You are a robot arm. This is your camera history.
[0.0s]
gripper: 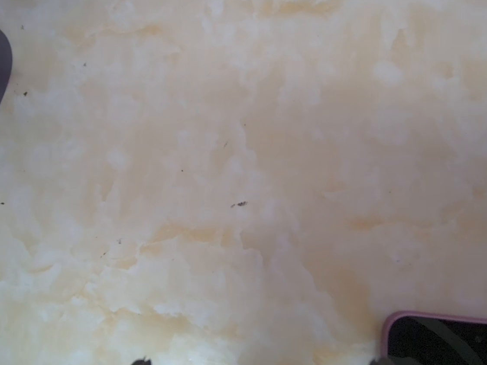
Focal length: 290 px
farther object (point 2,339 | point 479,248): point 2,339
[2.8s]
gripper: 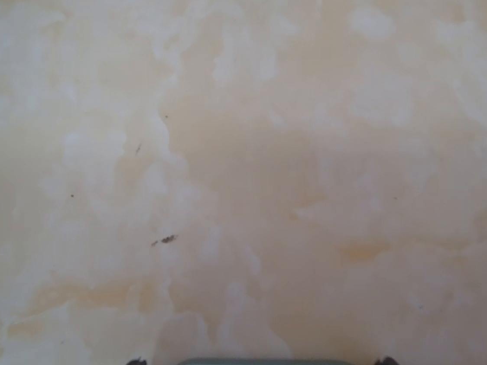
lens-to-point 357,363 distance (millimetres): 92
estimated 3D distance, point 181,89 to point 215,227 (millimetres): 55
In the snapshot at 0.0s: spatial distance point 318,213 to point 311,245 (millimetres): 18
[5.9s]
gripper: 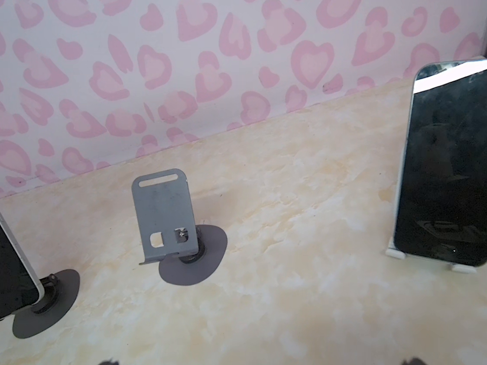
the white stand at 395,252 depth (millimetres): 252
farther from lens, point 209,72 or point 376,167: point 209,72
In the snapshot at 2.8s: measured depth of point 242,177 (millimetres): 113
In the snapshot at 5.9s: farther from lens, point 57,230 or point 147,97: point 147,97
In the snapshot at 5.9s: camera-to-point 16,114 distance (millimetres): 570
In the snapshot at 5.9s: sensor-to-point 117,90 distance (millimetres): 545
